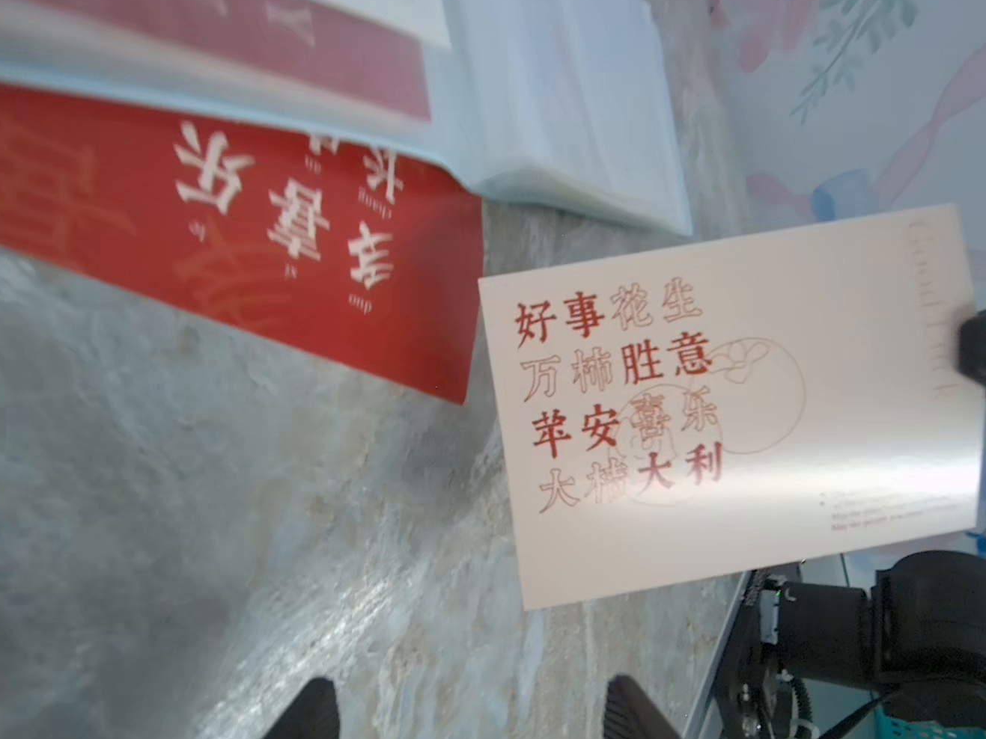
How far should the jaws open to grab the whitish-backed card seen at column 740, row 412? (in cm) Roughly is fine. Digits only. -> 9
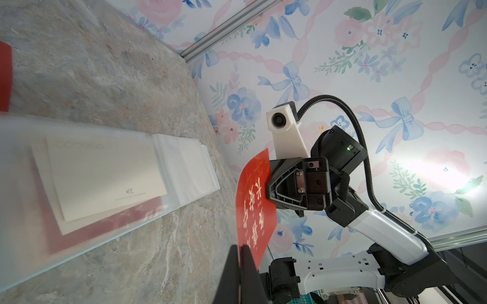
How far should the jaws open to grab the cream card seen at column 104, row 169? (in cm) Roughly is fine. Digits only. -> 10
